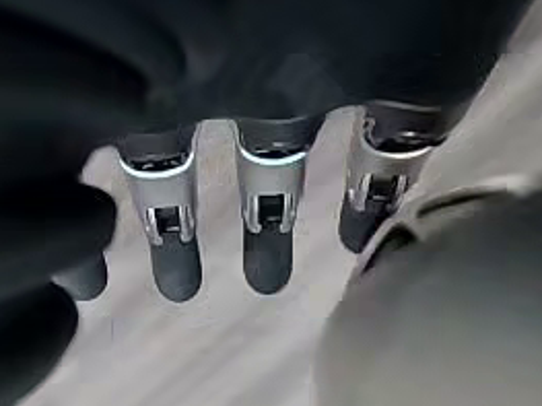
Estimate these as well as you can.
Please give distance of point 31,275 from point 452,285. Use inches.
2.0 in
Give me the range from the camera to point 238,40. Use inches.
2.8 in
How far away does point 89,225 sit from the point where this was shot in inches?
2.9 in
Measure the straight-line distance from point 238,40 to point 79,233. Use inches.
1.1 in
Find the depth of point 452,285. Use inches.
3.3 in
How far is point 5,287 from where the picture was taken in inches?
2.6 in
